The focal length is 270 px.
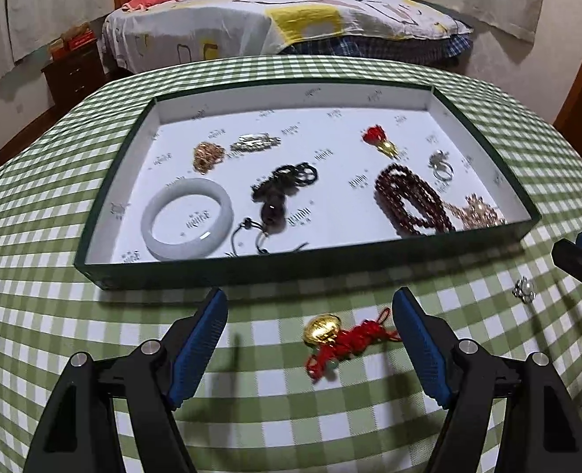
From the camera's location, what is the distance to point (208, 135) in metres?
0.247

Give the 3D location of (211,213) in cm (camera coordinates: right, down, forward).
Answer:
(-5.7, -1.6, 18.9)

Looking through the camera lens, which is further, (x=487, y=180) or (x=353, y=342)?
(x=487, y=180)

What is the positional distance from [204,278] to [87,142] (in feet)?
0.917

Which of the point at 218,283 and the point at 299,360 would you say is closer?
the point at 299,360

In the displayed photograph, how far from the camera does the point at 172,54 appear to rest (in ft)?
2.370

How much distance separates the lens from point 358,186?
0.204 m

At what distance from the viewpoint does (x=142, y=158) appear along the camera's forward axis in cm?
22.4

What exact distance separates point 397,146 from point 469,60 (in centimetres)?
163.6

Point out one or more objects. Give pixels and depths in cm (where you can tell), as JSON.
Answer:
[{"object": "dark nightstand", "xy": [74, 70]}, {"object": "bed", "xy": [284, 21], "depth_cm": 42.8}]

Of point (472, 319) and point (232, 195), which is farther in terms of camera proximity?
point (232, 195)

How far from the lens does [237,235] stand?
17.9 centimetres

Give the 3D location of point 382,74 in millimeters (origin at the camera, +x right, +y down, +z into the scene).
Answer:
(156, -285, 398)

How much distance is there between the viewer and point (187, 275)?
140 mm

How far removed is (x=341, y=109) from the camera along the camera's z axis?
0.896 ft

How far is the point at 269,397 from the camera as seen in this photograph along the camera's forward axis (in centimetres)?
12.2

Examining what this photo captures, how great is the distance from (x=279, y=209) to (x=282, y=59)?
0.398 metres

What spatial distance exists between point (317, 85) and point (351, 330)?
0.244 metres
